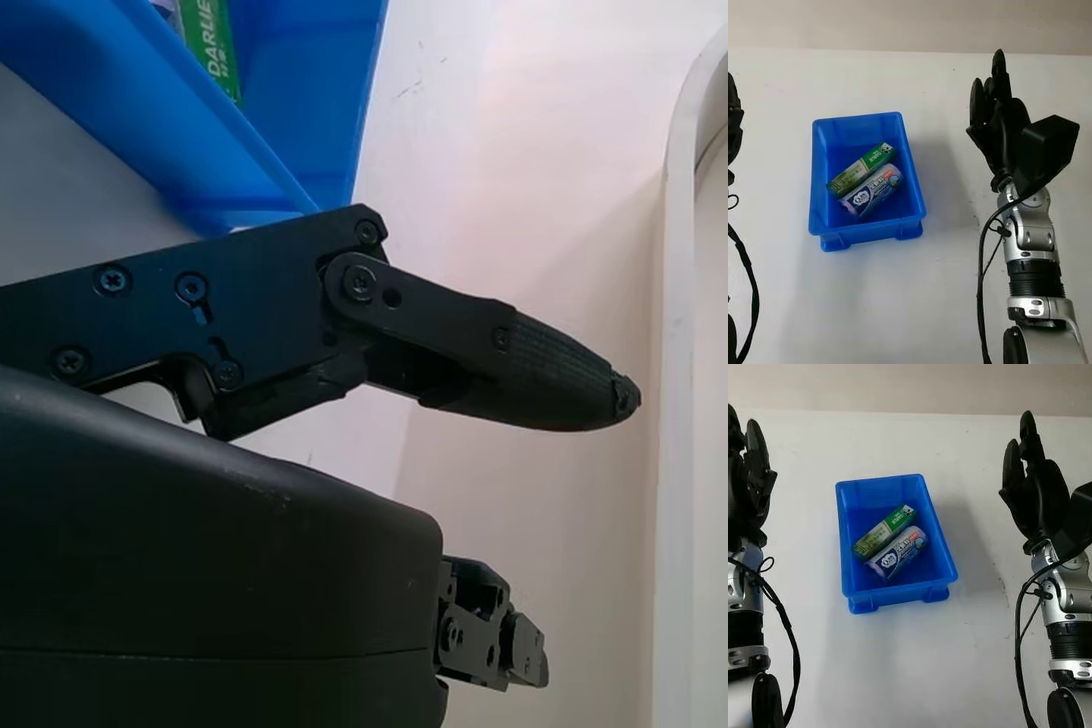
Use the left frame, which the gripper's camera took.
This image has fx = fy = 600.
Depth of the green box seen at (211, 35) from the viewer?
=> 26.8cm.
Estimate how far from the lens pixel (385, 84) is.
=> 50.0cm.
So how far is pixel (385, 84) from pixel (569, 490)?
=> 46.9cm.
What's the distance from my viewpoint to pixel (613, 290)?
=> 75.8cm.
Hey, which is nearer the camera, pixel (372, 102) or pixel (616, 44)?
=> Pixel (372, 102).
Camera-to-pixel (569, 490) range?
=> 66.8cm.
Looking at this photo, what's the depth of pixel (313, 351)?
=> 8.9cm.
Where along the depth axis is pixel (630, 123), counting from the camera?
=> 82.8cm.
